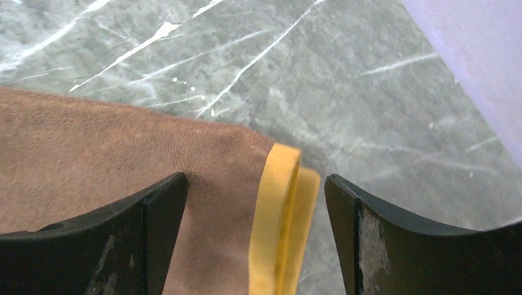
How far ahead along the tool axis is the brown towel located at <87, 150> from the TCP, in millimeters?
approx. 15 mm
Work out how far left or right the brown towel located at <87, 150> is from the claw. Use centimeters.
left by 9.8 cm
